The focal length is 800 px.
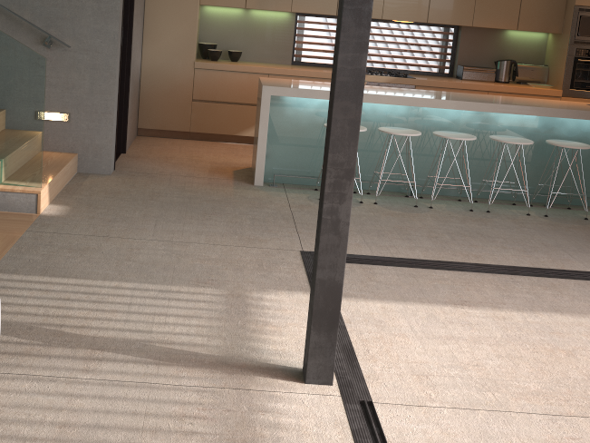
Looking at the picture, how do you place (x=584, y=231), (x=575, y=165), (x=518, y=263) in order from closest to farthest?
(x=518, y=263)
(x=584, y=231)
(x=575, y=165)

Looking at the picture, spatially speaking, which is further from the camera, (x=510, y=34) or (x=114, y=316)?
(x=510, y=34)

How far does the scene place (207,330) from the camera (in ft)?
13.2

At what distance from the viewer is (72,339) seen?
3766 millimetres

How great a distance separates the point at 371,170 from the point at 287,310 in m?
3.22

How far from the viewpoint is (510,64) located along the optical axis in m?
9.53

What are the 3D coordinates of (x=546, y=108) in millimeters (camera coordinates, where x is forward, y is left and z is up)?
(7201, -2220, 1006)

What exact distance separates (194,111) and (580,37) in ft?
14.6

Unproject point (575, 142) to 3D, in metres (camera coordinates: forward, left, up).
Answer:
(7.22, -2.47, 0.70)

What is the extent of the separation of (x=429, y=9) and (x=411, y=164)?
8.52 ft

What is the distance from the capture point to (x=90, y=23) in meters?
6.67

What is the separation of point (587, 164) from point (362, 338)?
13.9ft

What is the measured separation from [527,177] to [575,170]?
46 centimetres

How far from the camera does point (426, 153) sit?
7398 millimetres

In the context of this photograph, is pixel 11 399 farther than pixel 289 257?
No

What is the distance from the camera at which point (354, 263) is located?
536 cm

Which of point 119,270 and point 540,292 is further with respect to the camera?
point 540,292

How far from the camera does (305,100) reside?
718cm

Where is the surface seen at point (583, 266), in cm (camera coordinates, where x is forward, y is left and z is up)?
(576, -199, -30)

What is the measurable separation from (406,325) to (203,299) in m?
1.10

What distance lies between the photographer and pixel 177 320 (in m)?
4.10

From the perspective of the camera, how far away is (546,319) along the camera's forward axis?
15.6 ft

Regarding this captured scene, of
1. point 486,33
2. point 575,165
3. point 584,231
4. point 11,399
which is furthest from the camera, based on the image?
point 486,33
